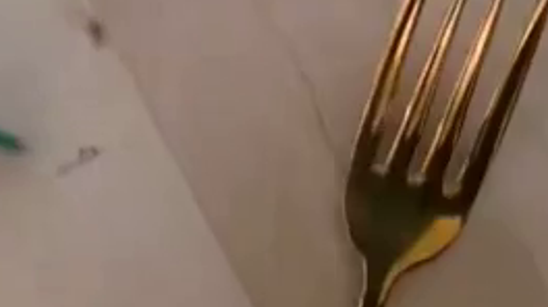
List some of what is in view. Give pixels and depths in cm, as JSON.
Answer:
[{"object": "gold fork", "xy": [403, 258], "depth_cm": 11.0}]

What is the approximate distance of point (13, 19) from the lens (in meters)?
0.124

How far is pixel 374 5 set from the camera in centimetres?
11.4

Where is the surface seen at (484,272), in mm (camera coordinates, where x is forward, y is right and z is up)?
(109, 34, -19)

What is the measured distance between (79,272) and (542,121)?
8.2cm

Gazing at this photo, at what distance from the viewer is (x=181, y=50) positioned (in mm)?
119

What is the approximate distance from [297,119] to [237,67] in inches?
0.54

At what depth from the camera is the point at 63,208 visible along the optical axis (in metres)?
0.120

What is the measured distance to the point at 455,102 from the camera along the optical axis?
11.1 cm

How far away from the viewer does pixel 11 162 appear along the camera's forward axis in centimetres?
12.2

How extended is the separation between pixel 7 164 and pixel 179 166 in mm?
33

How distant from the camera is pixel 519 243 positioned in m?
0.108

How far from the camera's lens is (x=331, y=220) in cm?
11.3

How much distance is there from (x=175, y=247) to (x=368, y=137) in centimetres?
3.8

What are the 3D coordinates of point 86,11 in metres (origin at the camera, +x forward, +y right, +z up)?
(0.122, -0.034, 0.025)
